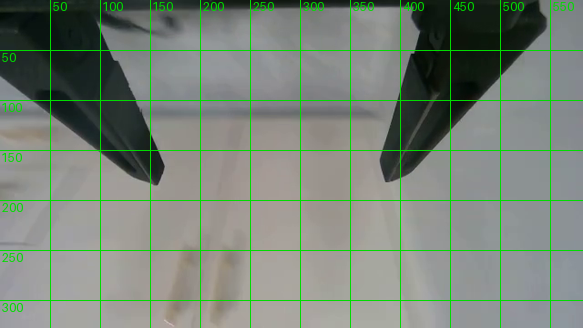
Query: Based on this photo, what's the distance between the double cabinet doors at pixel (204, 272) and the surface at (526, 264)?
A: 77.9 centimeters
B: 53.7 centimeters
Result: B
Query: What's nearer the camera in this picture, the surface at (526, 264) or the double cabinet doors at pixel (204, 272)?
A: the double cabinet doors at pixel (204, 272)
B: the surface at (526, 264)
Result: B
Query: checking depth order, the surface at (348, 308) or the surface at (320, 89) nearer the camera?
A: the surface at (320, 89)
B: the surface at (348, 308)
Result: B
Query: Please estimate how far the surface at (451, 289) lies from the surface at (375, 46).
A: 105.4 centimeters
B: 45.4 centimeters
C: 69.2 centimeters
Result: C
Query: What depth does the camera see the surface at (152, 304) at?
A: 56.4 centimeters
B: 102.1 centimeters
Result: A
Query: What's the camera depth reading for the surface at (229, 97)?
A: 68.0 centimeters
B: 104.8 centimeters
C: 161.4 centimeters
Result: B
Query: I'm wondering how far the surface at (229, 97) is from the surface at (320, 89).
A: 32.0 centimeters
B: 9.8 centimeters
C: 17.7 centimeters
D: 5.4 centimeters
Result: A
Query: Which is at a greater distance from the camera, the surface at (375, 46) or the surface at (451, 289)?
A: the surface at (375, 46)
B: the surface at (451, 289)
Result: A
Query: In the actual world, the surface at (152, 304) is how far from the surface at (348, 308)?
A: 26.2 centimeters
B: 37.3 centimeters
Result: B
